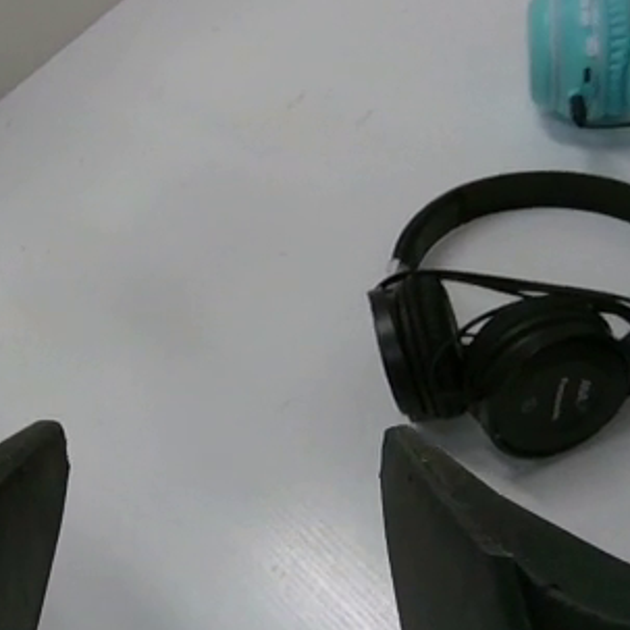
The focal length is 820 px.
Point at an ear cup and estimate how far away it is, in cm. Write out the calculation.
Pixel: (549, 371)
Endpoints: (478, 418), (609, 331)
Apparent size = sqrt((609 - 478)^2 + (418 - 331)^2) = 157 px
True size ≈ 6.3 cm
Depth = focal length * true size / apparent size = 820 * 6.3 / 157 = 32.9 cm
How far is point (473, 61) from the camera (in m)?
0.55
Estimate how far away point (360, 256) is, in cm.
47.8
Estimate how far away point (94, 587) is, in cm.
40.9
